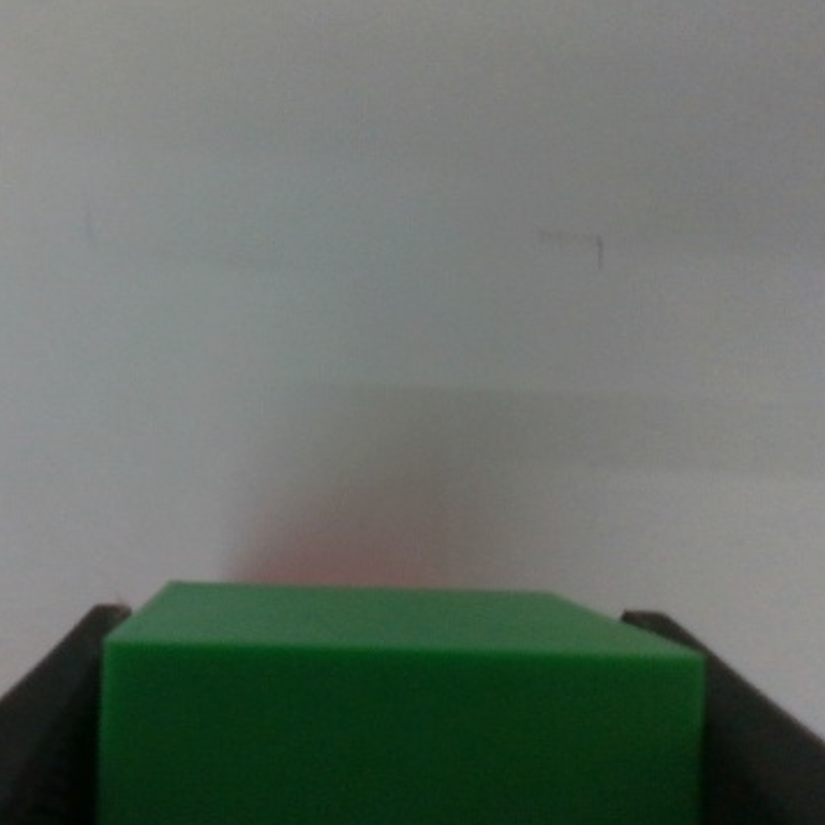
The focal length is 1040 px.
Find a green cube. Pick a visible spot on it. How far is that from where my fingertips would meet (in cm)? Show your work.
Where the fingertips would meet: at (370, 685), depth ≈ 11.9 cm
Green cube: at (315, 705), depth ≈ 9.6 cm
Ahead = object depth - fingertip depth = 9.6 - 11.9 = -2.3 cm
Right of the fingertips ≈ -0.6 cm
Down from the fingertips ≈ -0.4 cm
Distance = sqrt(ahead^2 + right^2 + down^2) = sqrt((-2.3)^2 + (-0.6)^2 + (-0.4)^2) = 2.4 cm
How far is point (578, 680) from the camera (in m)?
0.100
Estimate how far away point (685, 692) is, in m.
0.097
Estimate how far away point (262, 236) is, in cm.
22.7
